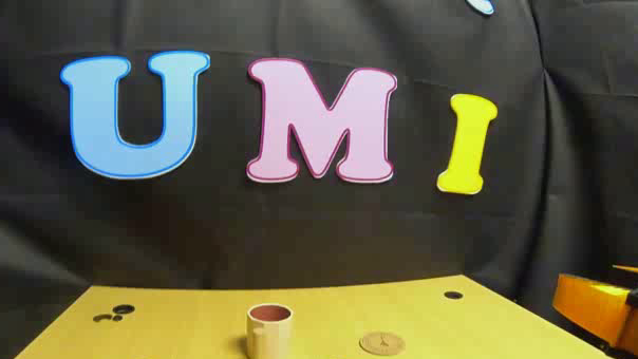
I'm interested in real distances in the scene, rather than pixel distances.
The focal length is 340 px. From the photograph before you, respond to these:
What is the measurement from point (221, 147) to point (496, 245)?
3.036 feet

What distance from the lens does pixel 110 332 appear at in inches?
20.16

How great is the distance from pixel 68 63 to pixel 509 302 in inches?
52.72

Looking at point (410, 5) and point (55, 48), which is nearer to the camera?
point (55, 48)

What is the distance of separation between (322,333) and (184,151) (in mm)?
539

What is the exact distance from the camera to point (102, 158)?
648 mm

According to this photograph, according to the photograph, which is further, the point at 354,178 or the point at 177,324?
the point at 354,178

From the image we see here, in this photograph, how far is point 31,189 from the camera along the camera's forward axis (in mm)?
587

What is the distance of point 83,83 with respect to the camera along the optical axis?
0.609 m

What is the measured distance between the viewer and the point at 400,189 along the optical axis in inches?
34.91

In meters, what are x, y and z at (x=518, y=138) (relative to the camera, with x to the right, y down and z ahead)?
(0.672, -0.170, 0.985)

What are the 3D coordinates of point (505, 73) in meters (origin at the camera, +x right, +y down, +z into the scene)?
(0.637, -0.409, 0.957)

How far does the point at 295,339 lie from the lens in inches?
23.46

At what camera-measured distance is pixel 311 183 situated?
2.687ft

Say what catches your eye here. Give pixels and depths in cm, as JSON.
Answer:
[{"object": "beige cup", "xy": [269, 335], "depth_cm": 49.5}, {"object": "round brown coaster", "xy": [382, 344], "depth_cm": 58.8}]

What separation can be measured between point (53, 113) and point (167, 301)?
593 mm

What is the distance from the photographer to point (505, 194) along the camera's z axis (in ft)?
3.252
